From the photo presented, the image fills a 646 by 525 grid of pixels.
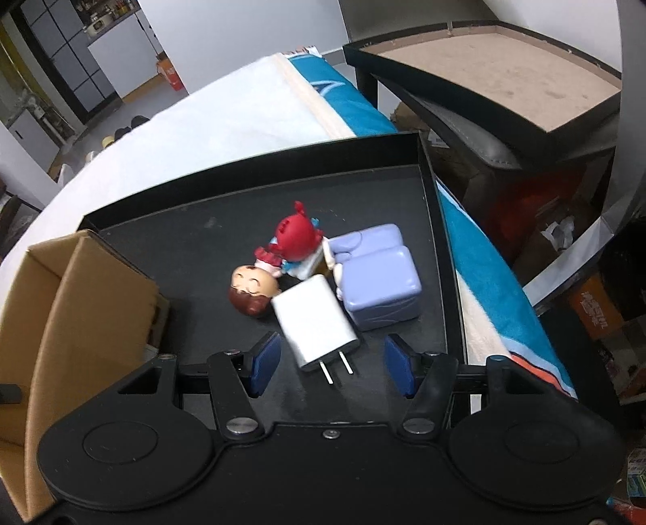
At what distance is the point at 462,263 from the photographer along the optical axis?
0.188m

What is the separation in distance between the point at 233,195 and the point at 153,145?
0.251 m

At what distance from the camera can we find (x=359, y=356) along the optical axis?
0.175 metres

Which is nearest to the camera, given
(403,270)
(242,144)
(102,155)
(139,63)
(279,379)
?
(403,270)

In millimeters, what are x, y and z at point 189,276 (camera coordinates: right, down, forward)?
(-121, 9, 237)

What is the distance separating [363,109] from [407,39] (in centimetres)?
27.5

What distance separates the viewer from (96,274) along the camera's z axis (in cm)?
14.8

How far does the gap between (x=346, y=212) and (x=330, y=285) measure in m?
0.062

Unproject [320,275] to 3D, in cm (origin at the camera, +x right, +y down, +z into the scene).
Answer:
(-0.6, 0.6, 18.3)

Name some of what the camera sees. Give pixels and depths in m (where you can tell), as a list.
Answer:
- black tray (259,242)
- lavender toy (380,279): 0.149 m
- white charger (317,321): 0.169 m

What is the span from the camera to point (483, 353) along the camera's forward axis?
0.153 m

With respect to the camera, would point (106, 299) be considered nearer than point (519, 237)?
Yes

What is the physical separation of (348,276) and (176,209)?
22.7 cm

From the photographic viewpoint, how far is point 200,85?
118.8 cm

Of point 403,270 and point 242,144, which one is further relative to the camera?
point 242,144

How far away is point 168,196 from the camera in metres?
0.276

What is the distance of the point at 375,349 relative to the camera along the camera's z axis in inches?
6.87

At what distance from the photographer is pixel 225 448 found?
0.160ft
